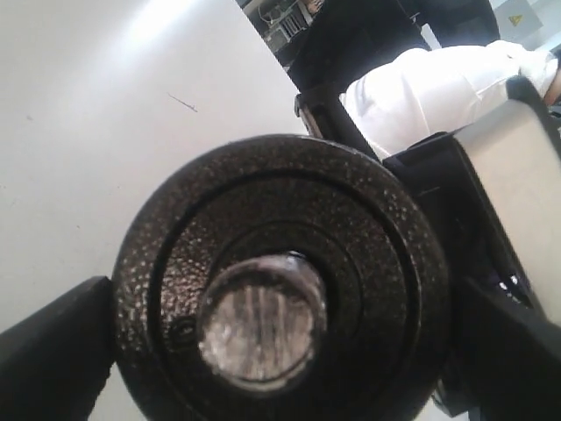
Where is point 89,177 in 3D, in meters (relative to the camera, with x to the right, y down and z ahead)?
(-0.121, -0.009, 0.277)

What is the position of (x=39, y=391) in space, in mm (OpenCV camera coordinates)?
(-46, 39, 84)

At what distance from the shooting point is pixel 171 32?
0.487 m

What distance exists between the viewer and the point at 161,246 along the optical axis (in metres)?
0.112

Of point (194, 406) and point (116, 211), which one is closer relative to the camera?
point (194, 406)

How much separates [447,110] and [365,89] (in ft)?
0.480

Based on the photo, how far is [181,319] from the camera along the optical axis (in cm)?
11.1

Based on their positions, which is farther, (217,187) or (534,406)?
(217,187)

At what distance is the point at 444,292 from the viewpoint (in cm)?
11.2

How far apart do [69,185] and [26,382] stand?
0.664ft

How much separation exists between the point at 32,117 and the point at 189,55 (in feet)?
0.817

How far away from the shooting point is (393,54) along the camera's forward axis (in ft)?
3.876

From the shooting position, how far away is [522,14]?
296.1cm

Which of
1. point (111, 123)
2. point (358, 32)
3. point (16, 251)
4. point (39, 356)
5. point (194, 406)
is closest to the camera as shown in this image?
point (39, 356)

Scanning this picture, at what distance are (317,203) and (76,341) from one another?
2.57 inches

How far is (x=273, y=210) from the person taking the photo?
11.3 centimetres

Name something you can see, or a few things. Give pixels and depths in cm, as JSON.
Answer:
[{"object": "plate", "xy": [289, 202], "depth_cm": 11.3}]

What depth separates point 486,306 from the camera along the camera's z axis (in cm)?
10.1
